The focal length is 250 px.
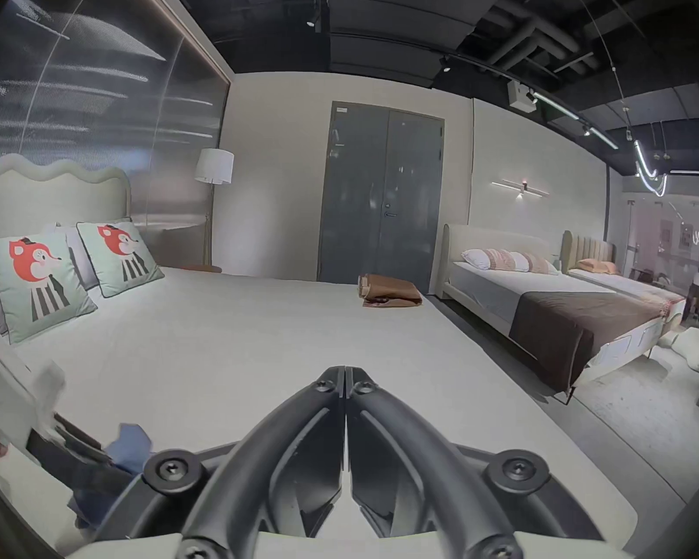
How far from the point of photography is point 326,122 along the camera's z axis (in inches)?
101.03

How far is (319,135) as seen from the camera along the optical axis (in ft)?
8.529

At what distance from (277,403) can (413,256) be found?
2823 millimetres

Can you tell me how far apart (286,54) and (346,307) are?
133.44 inches

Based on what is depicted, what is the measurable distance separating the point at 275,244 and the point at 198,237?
931mm

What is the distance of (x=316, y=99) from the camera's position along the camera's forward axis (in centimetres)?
247.7

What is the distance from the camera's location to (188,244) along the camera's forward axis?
89.56 inches

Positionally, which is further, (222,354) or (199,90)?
(199,90)

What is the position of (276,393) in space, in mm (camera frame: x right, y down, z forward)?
(-153, 245, 480)

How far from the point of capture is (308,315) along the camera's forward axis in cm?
91.6

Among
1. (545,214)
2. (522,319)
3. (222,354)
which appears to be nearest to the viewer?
(222,354)

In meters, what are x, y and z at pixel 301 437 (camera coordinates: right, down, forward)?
(-0.015, 0.050, 0.067)

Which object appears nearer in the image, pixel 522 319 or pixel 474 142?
pixel 522 319

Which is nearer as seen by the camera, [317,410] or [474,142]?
[317,410]

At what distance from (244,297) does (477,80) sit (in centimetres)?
400.3

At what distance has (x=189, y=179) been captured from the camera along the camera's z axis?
2.084 meters

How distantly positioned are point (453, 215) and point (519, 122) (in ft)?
6.339

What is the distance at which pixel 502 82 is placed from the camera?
2.454m

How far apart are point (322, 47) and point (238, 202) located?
7.751 ft

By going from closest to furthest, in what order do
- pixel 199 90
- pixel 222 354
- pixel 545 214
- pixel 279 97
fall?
pixel 222 354 < pixel 199 90 < pixel 279 97 < pixel 545 214

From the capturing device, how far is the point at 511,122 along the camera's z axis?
261.2 centimetres

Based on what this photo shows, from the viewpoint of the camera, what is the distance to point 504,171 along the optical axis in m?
2.799

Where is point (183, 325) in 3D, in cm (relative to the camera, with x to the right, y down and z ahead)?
(-54.3, 15.8, 68.9)
